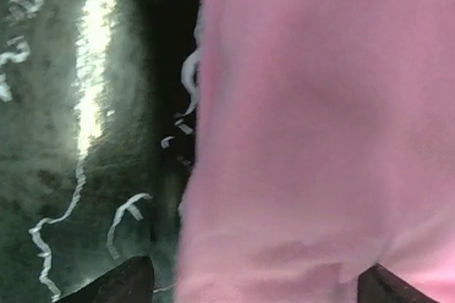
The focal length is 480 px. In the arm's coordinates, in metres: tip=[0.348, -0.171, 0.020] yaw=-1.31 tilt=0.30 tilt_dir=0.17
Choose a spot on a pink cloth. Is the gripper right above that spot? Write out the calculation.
Pink cloth: at (423, 83)
Where the gripper would land: (252, 271)
Offset right in the picture ≈ 0.045 m
Offset up in the picture ≈ 0.058 m
Picture right, in the arm's axes = (cos(yaw), sin(yaw)) = (cos(-1.31), sin(-1.31)) = (0.258, -0.966)
Picture up, in the arm's axes = (-sin(yaw), cos(yaw)) = (0.966, 0.258)
Move = offset right × picture right + offset up × picture up = 0.045 × (0.258, -0.966) + 0.058 × (0.966, 0.258) = (0.068, -0.029) m
Goal = tip + move = (0.348, -0.171) + (0.068, -0.029) = (0.416, -0.200) m
Length of the move = √(0.068² + (-0.029)²) = 0.074 m
Lined up (within 0.02 m)? 0.074 ≥ 0.02, so no
